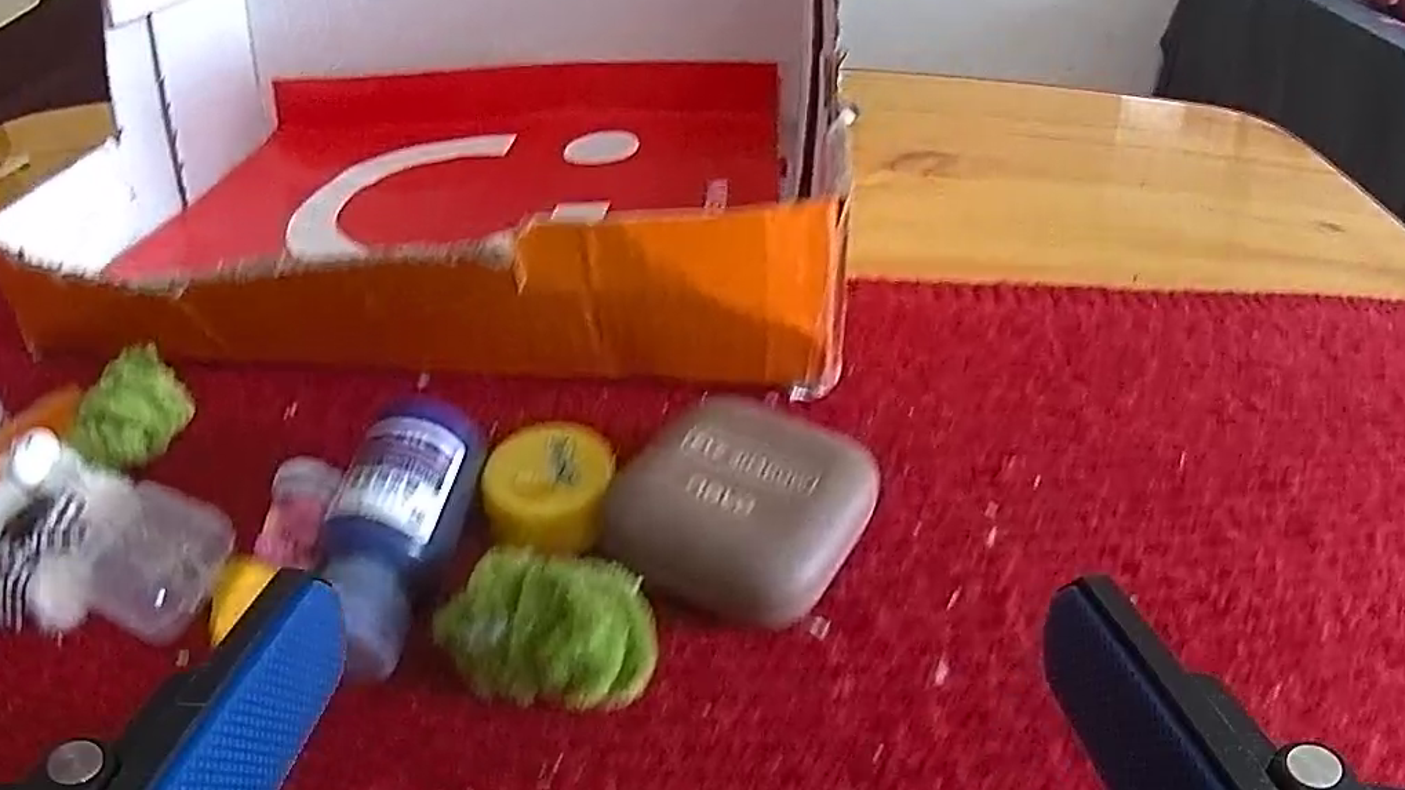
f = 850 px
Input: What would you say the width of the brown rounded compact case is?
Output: 4.8 cm.
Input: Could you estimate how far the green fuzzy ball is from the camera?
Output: 13.4 cm.
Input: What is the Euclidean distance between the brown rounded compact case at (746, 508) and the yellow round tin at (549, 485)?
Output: 4.3 cm.
